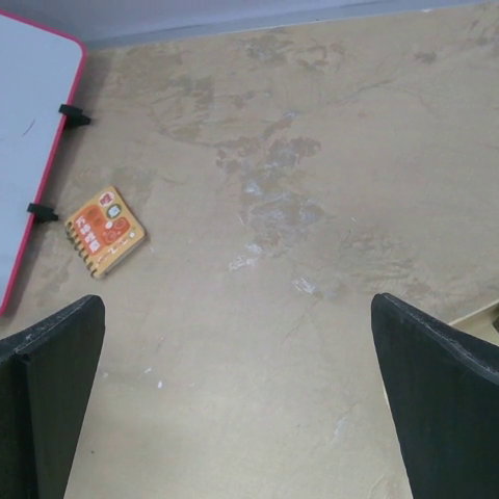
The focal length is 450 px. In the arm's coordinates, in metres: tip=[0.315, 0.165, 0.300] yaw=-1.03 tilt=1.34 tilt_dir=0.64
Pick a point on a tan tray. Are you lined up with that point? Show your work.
Tan tray: pixel (488, 312)
Spot straight below the gripper: (360, 402)
Error right in the picture ≈ 0.112 m
Error up in the picture ≈ 0.064 m
Picture right, in the arm's axes = (cos(yaw), sin(yaw)) = (cos(-1.03), sin(-1.03)) = (0.515, -0.857)
Picture up, in the arm's axes = (-sin(yaw), cos(yaw)) = (0.857, 0.515)
Move = error right × picture right + error up × picture up = 0.112 × (0.515, -0.857) + 0.064 × (0.857, 0.515) = (0.113, -0.063) m
New position = tip + move = (0.315, 0.165) + (0.113, -0.063) = (0.428, 0.102) m
Length of the move = √(0.113² + (-0.063)²) = 0.129 m
Lined up (within 0.02 m)? 0.129 ≥ 0.02, so no
